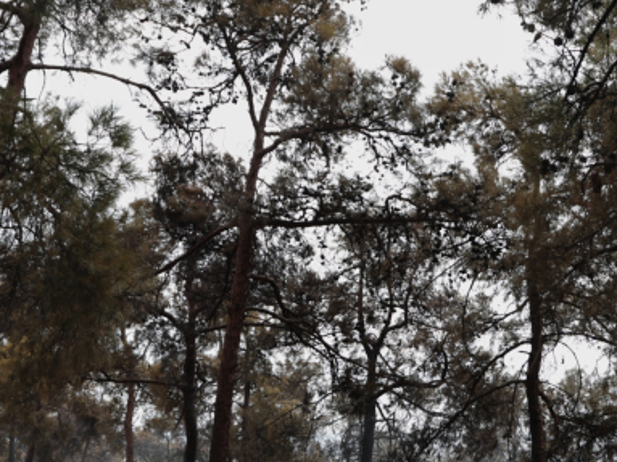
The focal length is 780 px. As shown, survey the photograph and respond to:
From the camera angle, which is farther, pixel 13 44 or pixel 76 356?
pixel 13 44

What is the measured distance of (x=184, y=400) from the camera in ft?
45.4

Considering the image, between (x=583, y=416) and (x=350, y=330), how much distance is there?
11.4 ft

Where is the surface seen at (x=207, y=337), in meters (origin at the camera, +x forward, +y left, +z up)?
(13.72, 1.76, -1.89)

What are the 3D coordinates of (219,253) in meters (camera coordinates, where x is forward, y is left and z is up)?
(11.38, 1.26, -0.35)

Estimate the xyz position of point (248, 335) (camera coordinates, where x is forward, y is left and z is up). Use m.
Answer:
(13.59, 1.02, -1.85)

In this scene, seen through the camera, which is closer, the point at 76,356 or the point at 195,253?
the point at 76,356

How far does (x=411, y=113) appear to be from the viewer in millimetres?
9960

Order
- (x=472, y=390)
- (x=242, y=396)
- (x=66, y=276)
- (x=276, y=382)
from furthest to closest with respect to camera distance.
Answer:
(x=242, y=396) > (x=276, y=382) > (x=472, y=390) > (x=66, y=276)

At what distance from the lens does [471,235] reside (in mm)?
9431

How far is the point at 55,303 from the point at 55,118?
5.78ft

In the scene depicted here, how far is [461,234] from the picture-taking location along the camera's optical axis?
9589 millimetres

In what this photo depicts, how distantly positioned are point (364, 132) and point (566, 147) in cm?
295

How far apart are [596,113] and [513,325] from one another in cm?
466

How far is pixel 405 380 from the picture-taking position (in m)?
10.7

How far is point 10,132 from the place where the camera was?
685 cm

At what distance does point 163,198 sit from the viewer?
37.4 ft

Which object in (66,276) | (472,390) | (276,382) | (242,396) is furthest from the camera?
(242,396)

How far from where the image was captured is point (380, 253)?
9927 millimetres

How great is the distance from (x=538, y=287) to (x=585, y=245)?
2.34 feet

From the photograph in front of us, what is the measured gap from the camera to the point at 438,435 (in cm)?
1051

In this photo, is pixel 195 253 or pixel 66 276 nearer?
pixel 66 276

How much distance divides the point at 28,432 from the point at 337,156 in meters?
16.8
